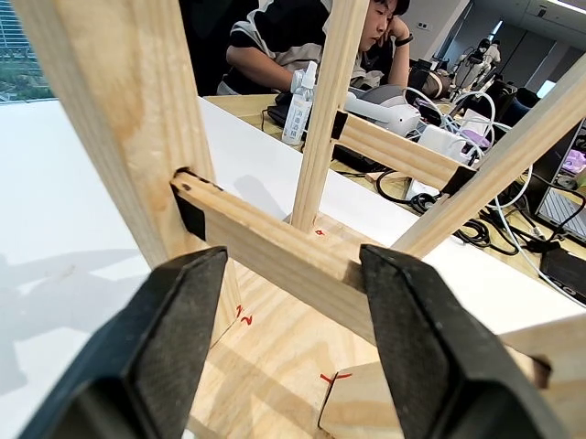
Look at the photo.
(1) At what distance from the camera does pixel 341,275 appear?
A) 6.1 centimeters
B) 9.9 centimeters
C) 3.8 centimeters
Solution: B) 9.9 centimeters
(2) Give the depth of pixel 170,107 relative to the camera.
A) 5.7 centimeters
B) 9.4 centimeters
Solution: B) 9.4 centimeters
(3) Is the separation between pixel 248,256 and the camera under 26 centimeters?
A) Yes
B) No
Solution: A) Yes
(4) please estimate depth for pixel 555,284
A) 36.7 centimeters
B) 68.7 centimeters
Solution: A) 36.7 centimeters
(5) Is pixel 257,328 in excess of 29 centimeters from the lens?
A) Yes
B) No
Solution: B) No
